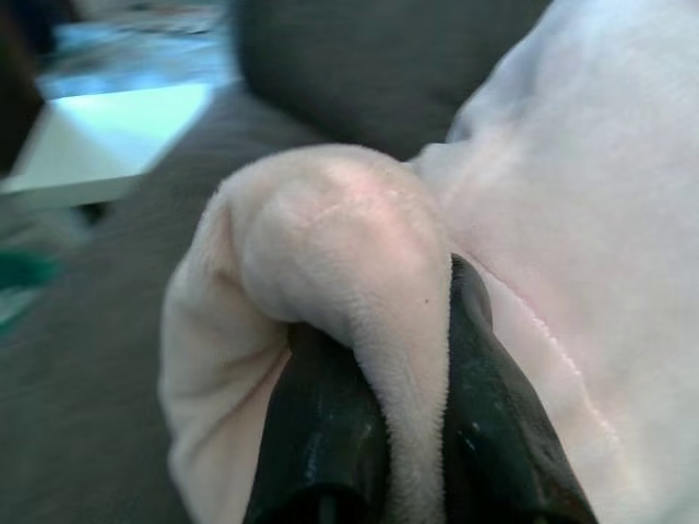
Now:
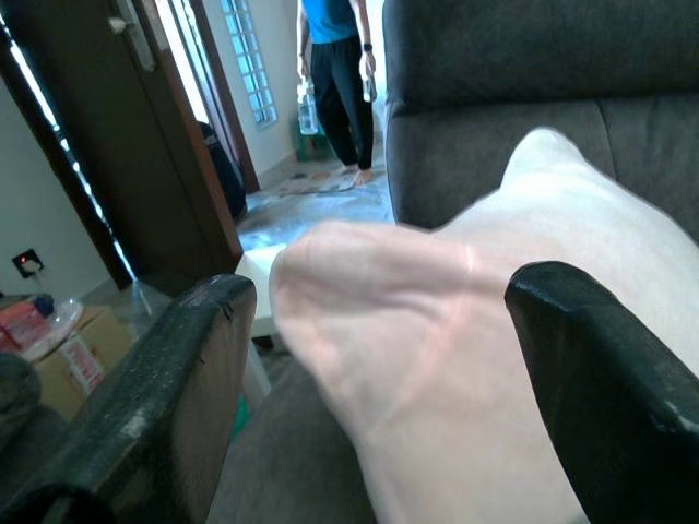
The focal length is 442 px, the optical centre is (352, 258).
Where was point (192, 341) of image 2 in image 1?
on the gripper
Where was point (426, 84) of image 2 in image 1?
out of view
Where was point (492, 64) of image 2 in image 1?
out of view
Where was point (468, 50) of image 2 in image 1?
out of view
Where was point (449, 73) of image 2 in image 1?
out of view
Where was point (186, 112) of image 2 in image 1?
out of view
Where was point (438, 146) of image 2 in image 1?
out of view
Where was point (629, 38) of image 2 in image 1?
out of view
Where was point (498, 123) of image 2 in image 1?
out of view
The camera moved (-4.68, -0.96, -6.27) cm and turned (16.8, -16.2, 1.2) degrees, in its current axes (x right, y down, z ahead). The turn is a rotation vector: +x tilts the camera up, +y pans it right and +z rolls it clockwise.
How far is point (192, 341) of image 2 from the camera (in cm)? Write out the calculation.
In image 1: it moves with the camera, so can't triangulate
Depth by eye ~ 6.8 cm
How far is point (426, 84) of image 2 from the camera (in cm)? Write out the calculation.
In image 1: out of view, so can't triangulate
Depth by eye ~ 58.5 cm
